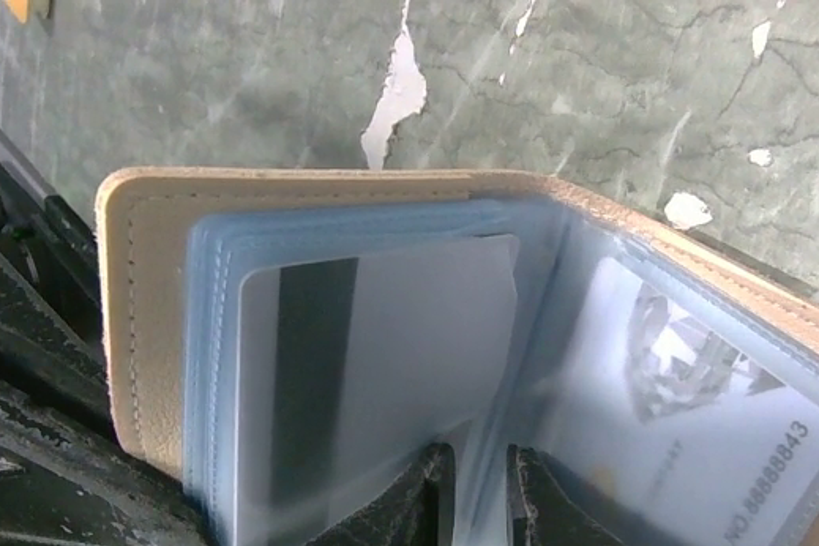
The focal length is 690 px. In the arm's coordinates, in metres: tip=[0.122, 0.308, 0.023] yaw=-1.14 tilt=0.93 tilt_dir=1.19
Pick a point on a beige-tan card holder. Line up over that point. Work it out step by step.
Beige-tan card holder: pixel (157, 201)
Spot straight below the gripper: (489, 457)
Gap right in the picture ≈ 0.004 m
Gap up in the picture ≈ 0.055 m
Picture right, in the arm's axes = (cos(yaw), sin(yaw)) = (cos(-1.14), sin(-1.14)) = (0.418, -0.909)
Picture up, in the arm's axes = (-sin(yaw), cos(yaw)) = (0.909, 0.418)
Move = gap right × picture right + gap up × picture up = 0.004 × (0.418, -0.909) + 0.055 × (0.909, 0.418) = (0.052, 0.019) m
Goal = tip + move = (0.122, 0.308) + (0.052, 0.019) = (0.174, 0.327) m
Length of the move = √(0.052² + 0.019²) = 0.055 m
Lined up already (within 0.02 m)? 0.055 ≥ 0.02, so no
